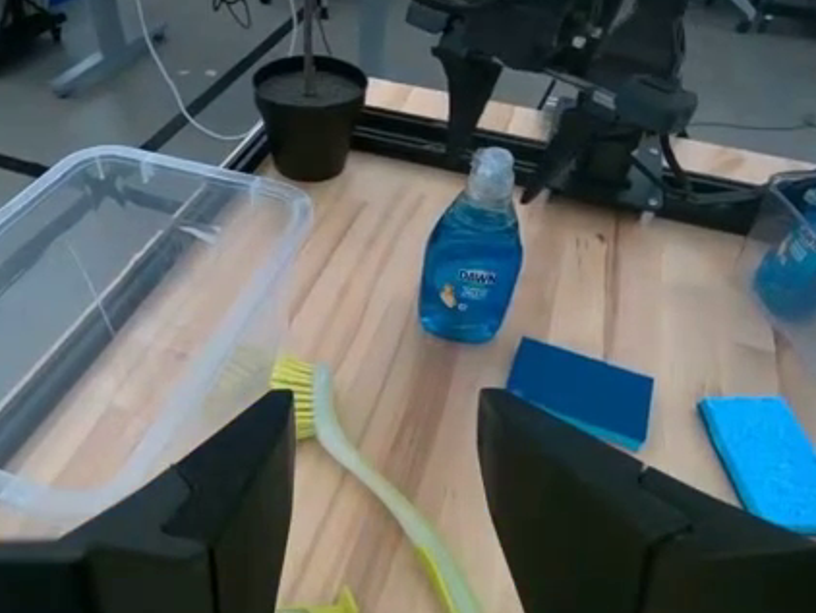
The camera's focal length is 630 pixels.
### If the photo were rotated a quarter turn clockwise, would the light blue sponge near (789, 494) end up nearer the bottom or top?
Bottom.

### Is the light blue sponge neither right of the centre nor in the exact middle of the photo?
No.

